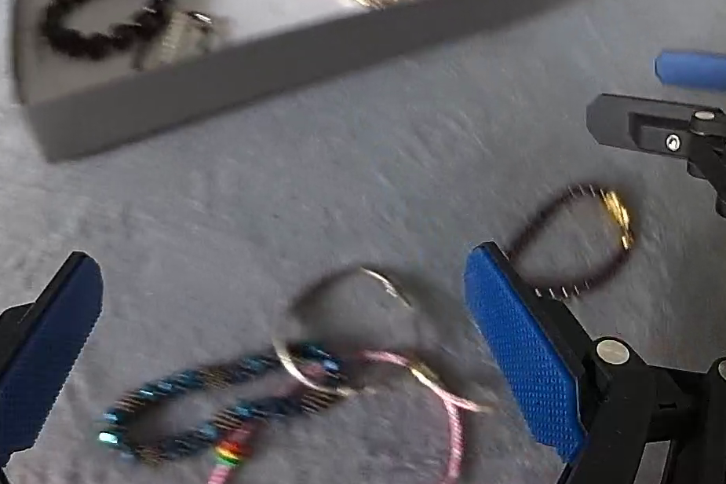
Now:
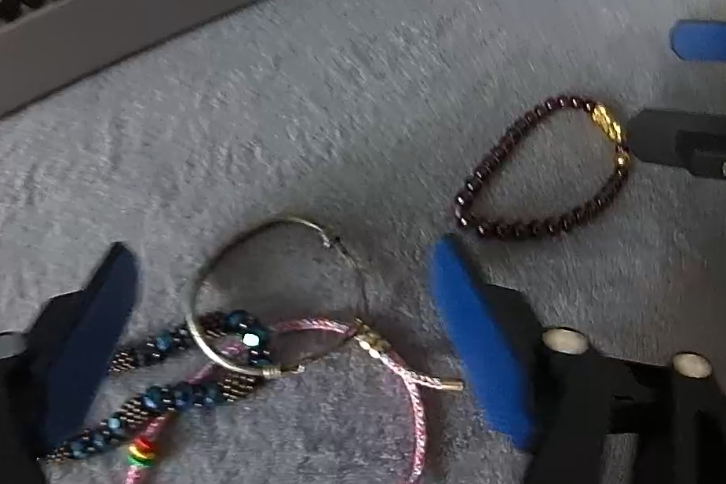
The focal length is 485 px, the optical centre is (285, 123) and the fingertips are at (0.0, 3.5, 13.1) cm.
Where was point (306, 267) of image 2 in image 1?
[373, 310]
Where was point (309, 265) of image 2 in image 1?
[375, 309]
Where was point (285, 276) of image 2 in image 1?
[355, 317]
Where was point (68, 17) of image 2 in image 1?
[170, 77]
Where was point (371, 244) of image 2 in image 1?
[425, 295]
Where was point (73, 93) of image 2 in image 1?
[165, 140]
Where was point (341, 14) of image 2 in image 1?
[404, 97]
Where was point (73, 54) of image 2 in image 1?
[169, 107]
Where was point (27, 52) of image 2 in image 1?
[128, 101]
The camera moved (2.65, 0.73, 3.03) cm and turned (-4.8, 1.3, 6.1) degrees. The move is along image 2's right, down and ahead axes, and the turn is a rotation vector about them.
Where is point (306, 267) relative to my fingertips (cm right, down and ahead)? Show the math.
Same point in image 1: (373, 310)
Lens distortion: too large to triangulate
Depth by eye ≈ 13.0 cm
Right of the camera = (x − centre x) × depth ÷ focal length = (306 − 285) × 13.0 ÷ 485 = 0.6 cm
Down from the camera = (y − centre y) × depth ÷ focal length = (267 − 123) × 13.0 ÷ 485 = 3.9 cm
From the fingertips = (right, down, depth) − fingertips = (0.6, 3.9, 13.0) − (0.0, 3.5, 13.1) = (0.6, 0.4, -0.1) cm
Would the fingertips close on that exact spot? yes
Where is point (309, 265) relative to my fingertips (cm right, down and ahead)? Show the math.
Same point in image 1: (375, 309)
Lens distortion: too large to triangulate
Depth by eye ≈ 13.0 cm
Right of the camera = (x − centre x) × depth ÷ focal length = (309 − 285) × 13.0 ÷ 485 = 0.6 cm
Down from the camera = (y − centre y) × depth ÷ focal length = (265 − 123) × 13.0 ÷ 485 = 3.8 cm
From the fingertips = (right, down, depth) − fingertips = (0.6, 3.8, 13.0) − (0.0, 3.5, 13.1) = (0.6, 0.3, -0.1) cm
Would the fingertips close on that exact spot? yes
